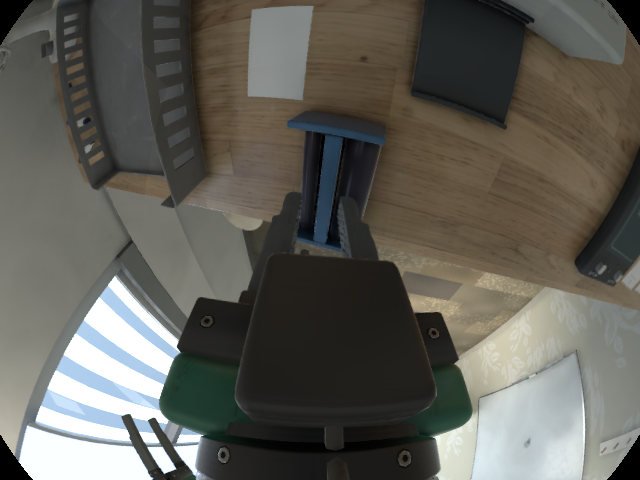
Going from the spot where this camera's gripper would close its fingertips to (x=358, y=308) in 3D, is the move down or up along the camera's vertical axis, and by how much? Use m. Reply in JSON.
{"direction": "down", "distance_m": 0.039}

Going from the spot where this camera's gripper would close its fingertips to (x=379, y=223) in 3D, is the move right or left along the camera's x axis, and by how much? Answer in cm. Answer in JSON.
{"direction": "right", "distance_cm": 6.3}

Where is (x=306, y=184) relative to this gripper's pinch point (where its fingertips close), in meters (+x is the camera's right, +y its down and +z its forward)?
(-0.012, -0.022, 0.026)

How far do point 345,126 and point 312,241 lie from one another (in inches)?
4.40

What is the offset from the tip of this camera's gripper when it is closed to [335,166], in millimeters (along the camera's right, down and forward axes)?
(11, -27, -9)

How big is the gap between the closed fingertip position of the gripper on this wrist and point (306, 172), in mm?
37

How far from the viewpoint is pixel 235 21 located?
0.12m

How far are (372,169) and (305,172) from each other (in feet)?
0.18

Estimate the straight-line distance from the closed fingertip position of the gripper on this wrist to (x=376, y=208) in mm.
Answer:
79

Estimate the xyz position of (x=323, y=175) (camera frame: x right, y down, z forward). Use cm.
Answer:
(0.3, -4.9, 16.5)

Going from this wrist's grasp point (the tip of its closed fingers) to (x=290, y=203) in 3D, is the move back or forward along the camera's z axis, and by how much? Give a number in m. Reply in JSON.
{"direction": "back", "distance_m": 0.023}

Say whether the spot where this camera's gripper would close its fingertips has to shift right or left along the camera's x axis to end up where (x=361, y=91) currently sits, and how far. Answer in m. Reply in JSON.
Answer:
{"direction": "right", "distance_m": 0.033}

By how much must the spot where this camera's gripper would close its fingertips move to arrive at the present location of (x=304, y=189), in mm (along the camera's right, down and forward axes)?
(-14, -18, 30)

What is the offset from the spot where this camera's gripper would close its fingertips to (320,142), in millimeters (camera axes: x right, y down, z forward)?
(0, -51, 1)

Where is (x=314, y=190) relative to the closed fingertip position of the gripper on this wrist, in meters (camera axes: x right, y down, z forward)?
(-0.005, -0.018, 0.032)

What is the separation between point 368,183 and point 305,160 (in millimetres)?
55

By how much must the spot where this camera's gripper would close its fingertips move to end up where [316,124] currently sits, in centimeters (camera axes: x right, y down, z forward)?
(-0.2, -5.2, -2.6)

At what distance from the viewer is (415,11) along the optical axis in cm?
9.2

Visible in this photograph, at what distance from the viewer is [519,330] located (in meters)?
1.41

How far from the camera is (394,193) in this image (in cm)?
20.4
